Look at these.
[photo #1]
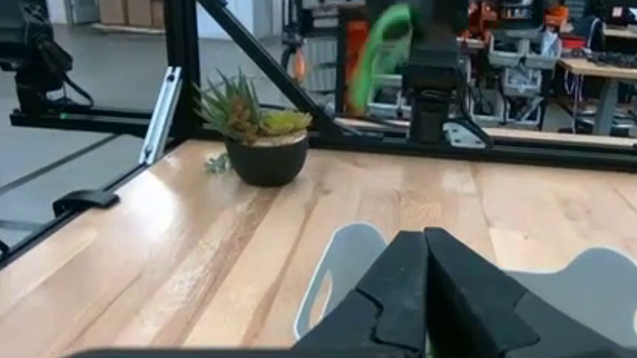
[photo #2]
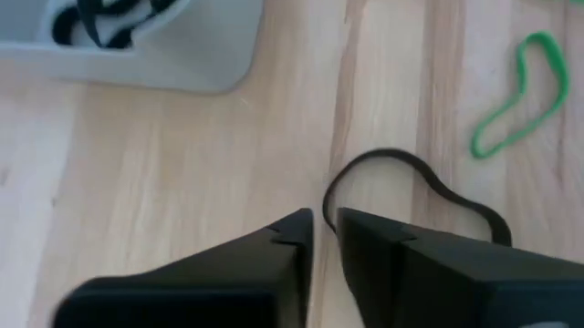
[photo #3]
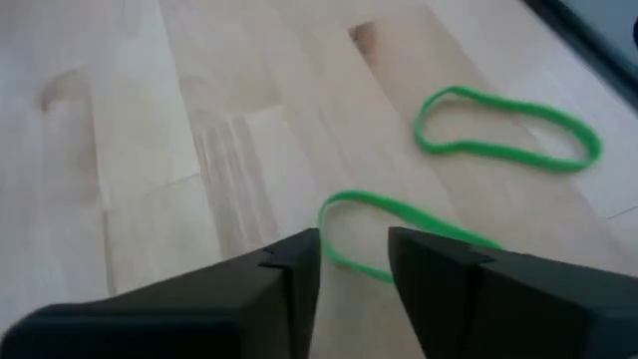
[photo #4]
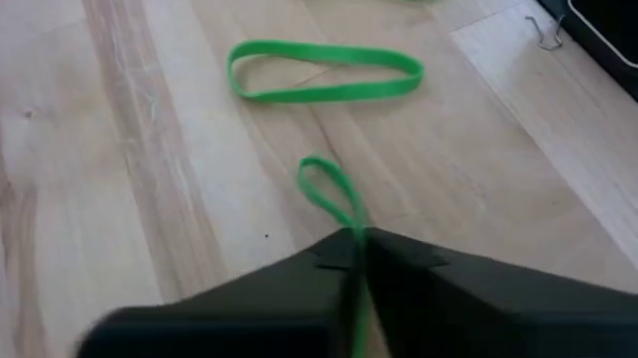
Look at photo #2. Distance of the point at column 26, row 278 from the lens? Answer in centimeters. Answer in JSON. {"answer_cm": 20.0}
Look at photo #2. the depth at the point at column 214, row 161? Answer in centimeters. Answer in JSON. {"answer_cm": 18.7}
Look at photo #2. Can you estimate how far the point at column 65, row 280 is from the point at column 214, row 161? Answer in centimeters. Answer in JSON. {"answer_cm": 13.0}
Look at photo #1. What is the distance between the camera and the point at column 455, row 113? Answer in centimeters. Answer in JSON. {"answer_cm": 70.6}
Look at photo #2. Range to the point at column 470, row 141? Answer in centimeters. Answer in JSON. {"answer_cm": 16.1}
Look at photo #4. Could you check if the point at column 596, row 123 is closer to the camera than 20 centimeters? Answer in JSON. {"answer": true}
